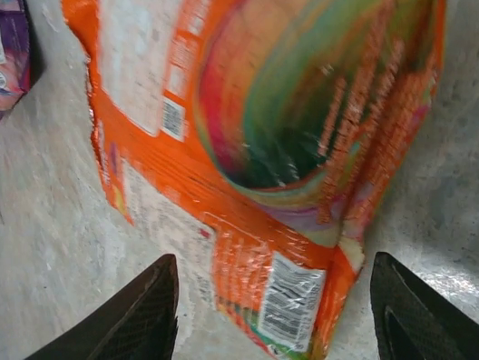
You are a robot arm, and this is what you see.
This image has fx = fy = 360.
If you scatter-plot the objects' pixel coordinates on matplotlib's default y-up axes without inverting them, which of the orange packet located at (239,91) or the purple packet located at (2,28) is plotted higher?
The orange packet

If this photo were turned upside down, would the purple packet located at (2,28) show up to the left or right of the orange packet located at (239,91)?
Right

Suppose the robot is aiming for the orange packet located at (239,91) but is positioned above the purple packet located at (2,28) by mistake. To fix this, should it move right or left?
Right

